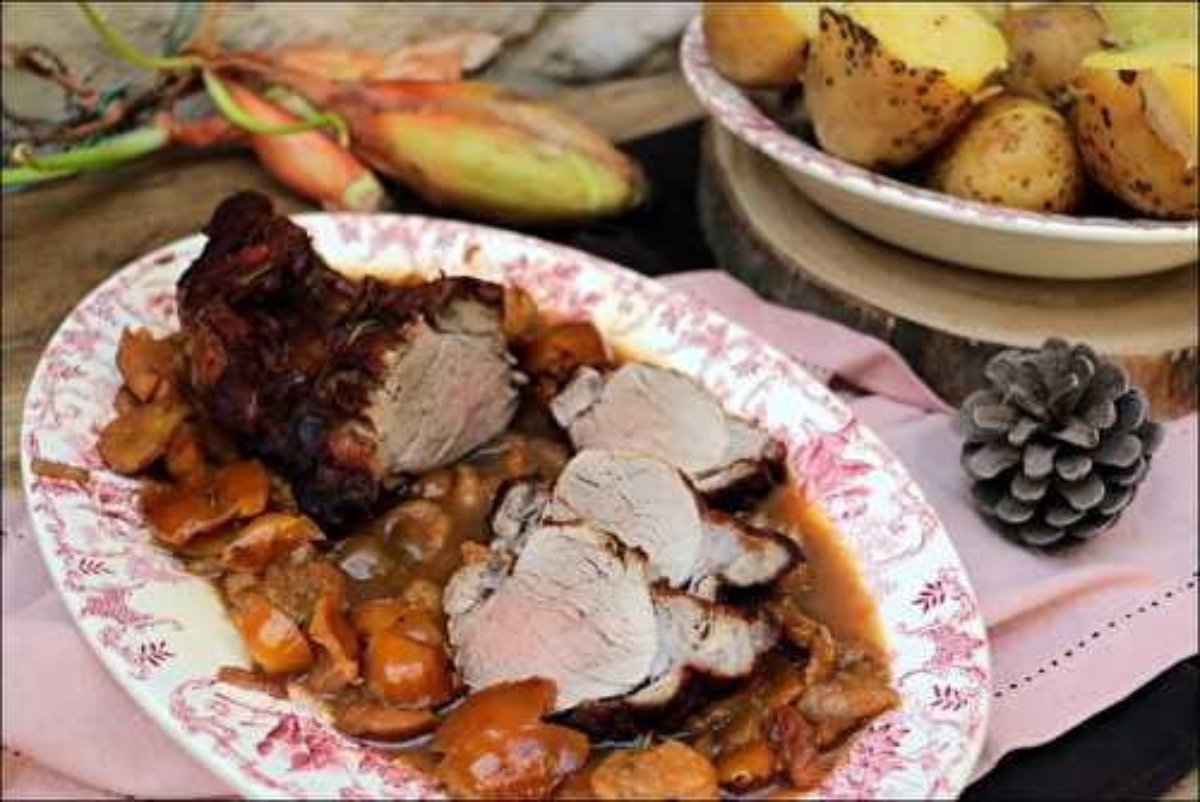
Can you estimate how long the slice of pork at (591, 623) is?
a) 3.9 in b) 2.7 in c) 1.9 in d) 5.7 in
a) 3.9 in
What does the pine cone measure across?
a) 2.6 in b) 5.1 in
a) 2.6 in
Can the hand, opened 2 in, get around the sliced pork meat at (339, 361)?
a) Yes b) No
b) No
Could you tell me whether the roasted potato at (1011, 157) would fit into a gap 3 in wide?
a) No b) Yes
b) Yes
